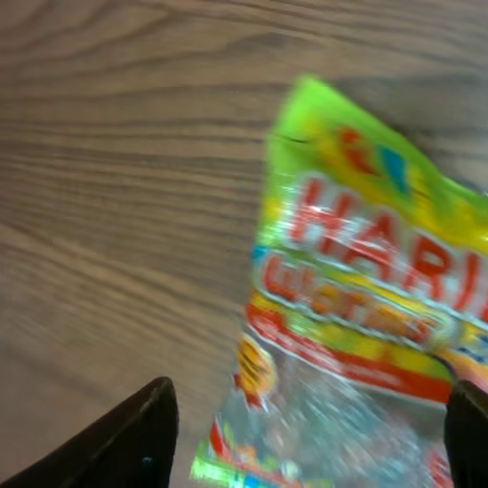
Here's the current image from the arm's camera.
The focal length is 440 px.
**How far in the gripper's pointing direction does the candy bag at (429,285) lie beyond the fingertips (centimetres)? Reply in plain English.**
The candy bag: 6 cm.

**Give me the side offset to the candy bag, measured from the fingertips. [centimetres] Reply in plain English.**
4 cm to the right, roughly.

